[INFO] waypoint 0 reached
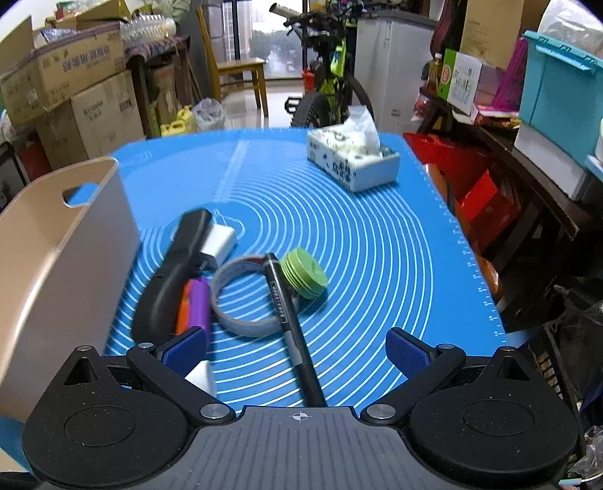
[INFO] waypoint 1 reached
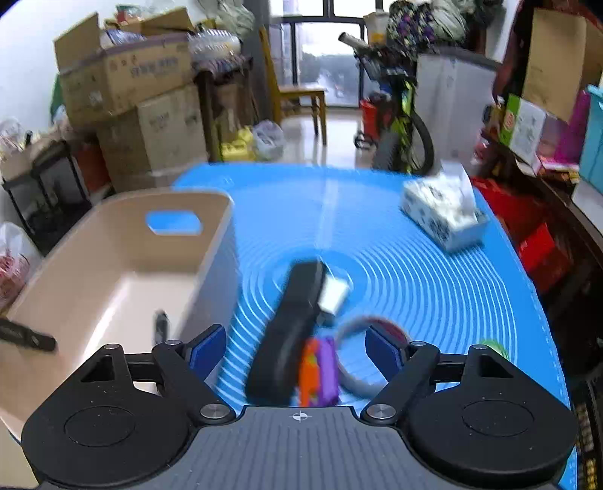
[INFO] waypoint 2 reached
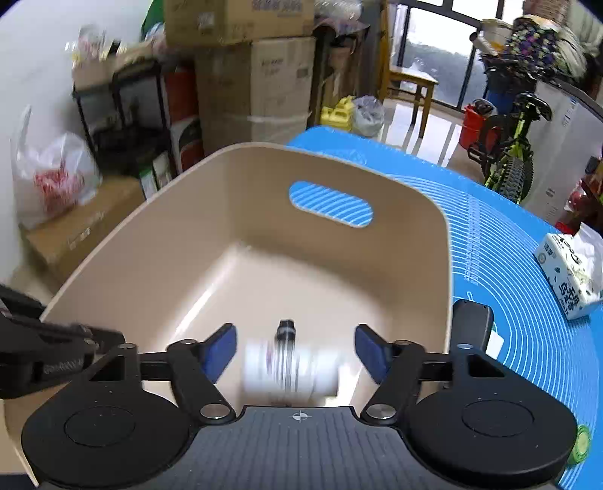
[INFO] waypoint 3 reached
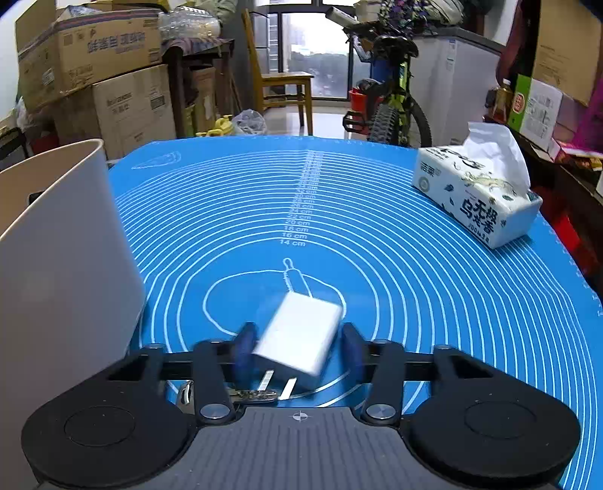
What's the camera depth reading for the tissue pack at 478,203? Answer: About 22.3 centimetres.
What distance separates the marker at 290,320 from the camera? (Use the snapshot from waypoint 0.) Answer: Its depth is about 22.3 centimetres.
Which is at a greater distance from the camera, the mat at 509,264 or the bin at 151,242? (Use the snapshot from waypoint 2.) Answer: The mat, it's more distant.
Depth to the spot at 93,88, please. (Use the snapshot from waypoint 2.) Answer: Its depth is about 55.7 centimetres.
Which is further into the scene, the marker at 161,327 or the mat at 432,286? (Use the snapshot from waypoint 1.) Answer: Farther: the mat
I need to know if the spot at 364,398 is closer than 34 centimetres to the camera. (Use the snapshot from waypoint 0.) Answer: Yes
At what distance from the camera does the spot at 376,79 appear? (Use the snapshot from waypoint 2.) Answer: Looks like 158.0 centimetres.
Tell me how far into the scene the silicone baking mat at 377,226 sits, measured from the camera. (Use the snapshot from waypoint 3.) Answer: About 25.1 centimetres.
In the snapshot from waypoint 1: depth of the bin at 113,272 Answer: Roughly 32.5 centimetres from the viewpoint.
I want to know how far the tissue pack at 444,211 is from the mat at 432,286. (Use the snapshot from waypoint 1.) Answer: Approximately 12.0 centimetres.
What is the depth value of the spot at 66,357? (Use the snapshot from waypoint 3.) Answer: It's roughly 8.6 centimetres from the lens.
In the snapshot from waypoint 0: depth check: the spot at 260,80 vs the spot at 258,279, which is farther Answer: The spot at 260,80 sits farther back.
